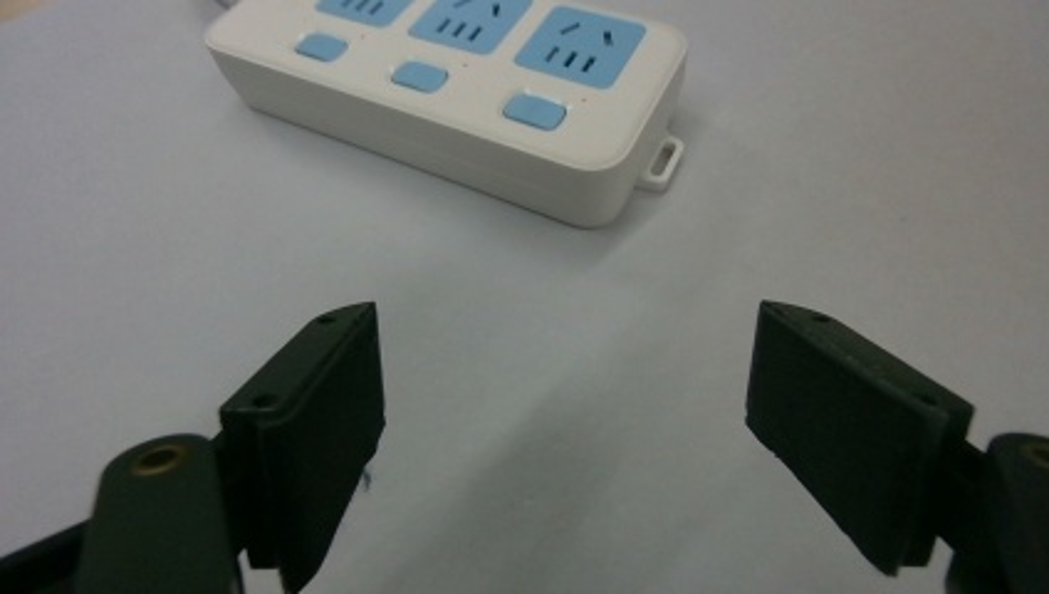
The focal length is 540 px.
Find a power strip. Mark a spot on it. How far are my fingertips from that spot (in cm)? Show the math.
Where the fingertips would meet: at (573, 328), depth: about 11.2 cm
Power strip: at (471, 85), depth: about 17.0 cm
Forward = object depth - fingertip depth = 17.0 - 11.2 = 5.8 cm
Right of the fingertips: about -2.7 cm
Down from the fingertips: about -7.4 cm
Straight-line distance = sqrt(forward^2 + right^2 + down^2) = sqrt(5.8^2 + (-2.7)^2 + (-7.4)^2) = 9.8 cm
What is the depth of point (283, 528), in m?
0.07
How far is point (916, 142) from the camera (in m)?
0.18
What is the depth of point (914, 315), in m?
0.15
